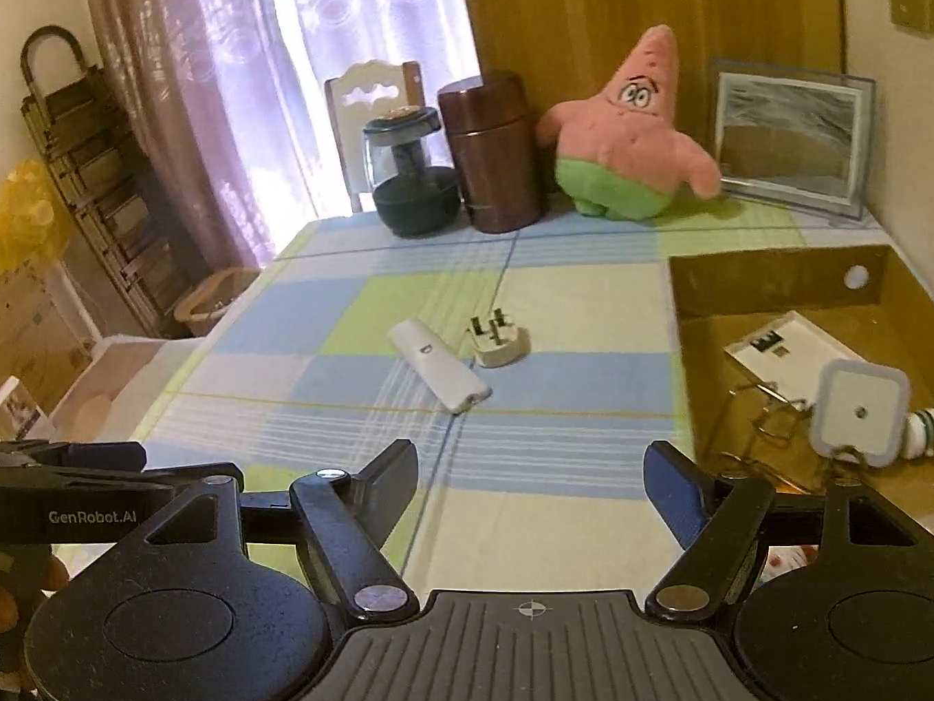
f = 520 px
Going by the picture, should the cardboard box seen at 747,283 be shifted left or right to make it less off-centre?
left
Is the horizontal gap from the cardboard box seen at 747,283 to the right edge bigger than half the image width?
no
